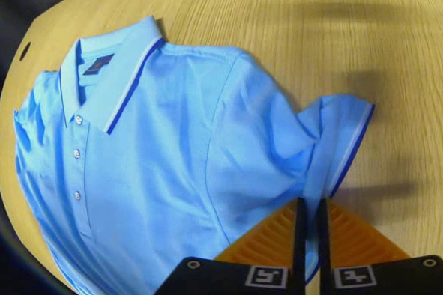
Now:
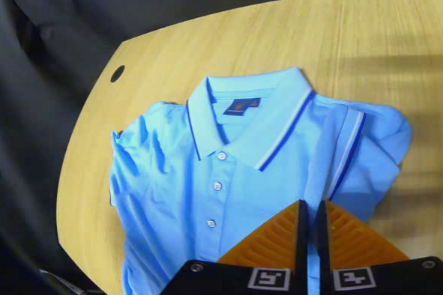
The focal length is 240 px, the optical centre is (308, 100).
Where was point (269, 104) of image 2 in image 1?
[117, 58]
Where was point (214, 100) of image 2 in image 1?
[80, 62]
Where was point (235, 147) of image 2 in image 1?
[88, 109]
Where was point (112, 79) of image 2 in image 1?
[21, 58]
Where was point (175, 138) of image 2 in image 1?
[50, 106]
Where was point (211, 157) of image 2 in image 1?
[71, 123]
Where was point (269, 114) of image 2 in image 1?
[116, 68]
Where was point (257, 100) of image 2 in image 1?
[112, 56]
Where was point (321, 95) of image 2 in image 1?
[168, 44]
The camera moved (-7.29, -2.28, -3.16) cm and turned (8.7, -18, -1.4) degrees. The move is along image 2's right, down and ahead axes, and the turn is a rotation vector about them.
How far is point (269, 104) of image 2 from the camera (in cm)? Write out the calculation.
Match in image 1: (117, 58)
Lens distortion: too large to triangulate
Estimated depth ≈ 25.1 cm
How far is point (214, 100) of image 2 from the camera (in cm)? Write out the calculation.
Match in image 1: (80, 62)
Lens distortion: too large to triangulate
Estimated depth ≈ 28.5 cm
